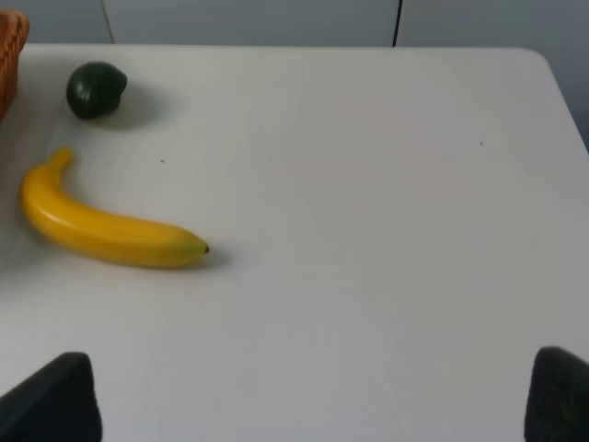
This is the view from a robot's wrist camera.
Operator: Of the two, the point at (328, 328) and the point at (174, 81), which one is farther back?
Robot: point at (174, 81)
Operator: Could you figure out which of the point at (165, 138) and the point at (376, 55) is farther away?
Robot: point at (376, 55)
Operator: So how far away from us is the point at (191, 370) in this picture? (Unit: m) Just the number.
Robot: 0.407
